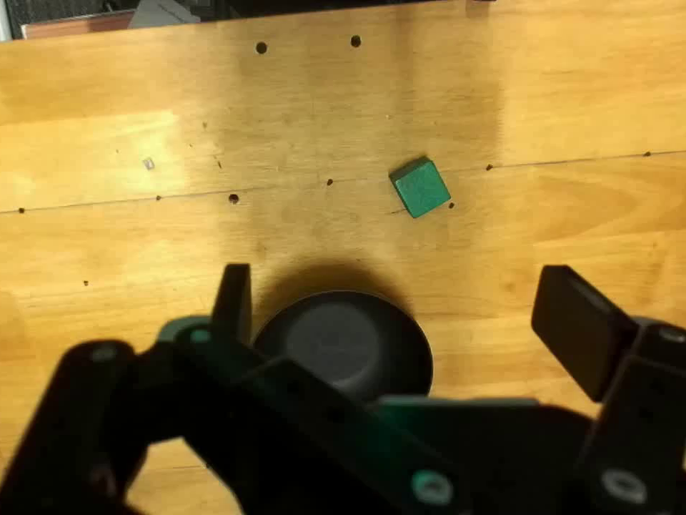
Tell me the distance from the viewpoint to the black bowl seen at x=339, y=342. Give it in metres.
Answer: 0.542 metres
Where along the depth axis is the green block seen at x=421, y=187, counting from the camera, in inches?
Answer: 19.1 inches
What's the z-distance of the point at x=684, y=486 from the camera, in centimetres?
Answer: 8.1 centimetres
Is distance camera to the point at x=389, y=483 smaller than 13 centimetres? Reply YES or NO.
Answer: YES
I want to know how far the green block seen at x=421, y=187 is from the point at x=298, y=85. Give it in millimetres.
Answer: 144 millimetres
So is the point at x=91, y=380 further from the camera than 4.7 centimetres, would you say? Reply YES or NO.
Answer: YES
